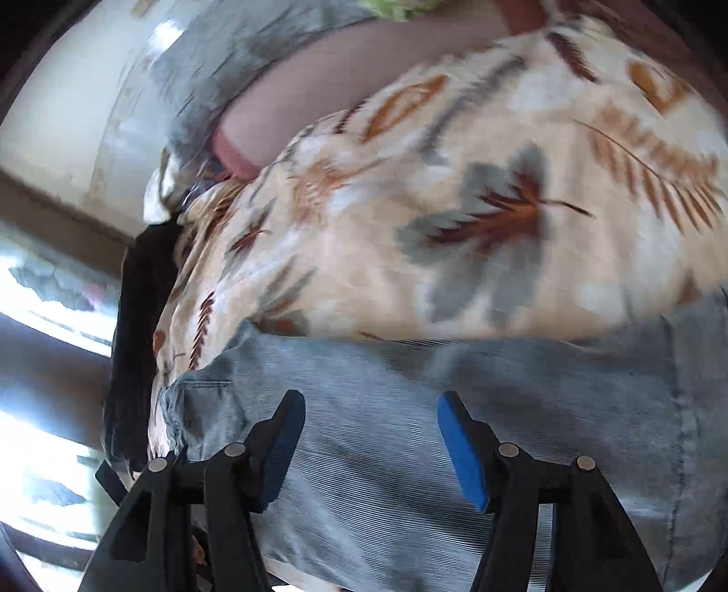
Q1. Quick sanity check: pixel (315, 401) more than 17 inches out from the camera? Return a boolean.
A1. false

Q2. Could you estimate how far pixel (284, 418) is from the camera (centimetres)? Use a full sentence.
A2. The depth of pixel (284, 418) is 9.8 centimetres.

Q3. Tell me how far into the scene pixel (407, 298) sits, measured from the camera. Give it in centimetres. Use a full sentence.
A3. Pixel (407, 298) is at a depth of 20.3 centimetres.

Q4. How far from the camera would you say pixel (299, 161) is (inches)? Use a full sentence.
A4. The camera is separated from pixel (299, 161) by 16.3 inches.

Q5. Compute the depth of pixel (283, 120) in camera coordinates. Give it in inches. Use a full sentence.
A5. Looking through the camera, pixel (283, 120) is about 17.7 inches away.

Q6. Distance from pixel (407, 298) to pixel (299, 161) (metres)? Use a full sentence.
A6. The vector from pixel (299, 161) to pixel (407, 298) has a length of 0.361 metres.

